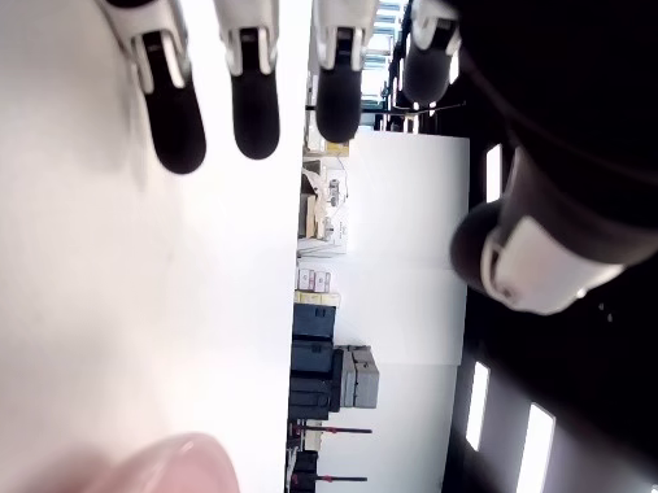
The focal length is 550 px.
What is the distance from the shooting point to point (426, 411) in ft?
12.125

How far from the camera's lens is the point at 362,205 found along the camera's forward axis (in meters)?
3.435

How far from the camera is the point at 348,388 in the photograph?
3.320 m

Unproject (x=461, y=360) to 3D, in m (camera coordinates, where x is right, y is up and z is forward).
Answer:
(0.946, -0.803, 3.725)

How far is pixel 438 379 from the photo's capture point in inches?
144.45

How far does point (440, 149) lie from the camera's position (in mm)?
3483

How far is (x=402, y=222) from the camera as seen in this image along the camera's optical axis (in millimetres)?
3502

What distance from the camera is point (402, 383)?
364.6cm

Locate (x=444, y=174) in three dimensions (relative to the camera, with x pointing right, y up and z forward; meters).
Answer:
(0.762, 0.478, 3.508)

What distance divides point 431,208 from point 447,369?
112.9 cm

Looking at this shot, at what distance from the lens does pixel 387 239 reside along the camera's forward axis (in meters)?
3.502

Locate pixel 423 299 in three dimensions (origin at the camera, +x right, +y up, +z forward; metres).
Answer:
(0.635, -0.349, 3.591)

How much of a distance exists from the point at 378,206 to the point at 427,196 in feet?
1.127

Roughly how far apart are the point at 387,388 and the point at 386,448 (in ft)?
1.593

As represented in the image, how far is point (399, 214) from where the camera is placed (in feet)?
11.457
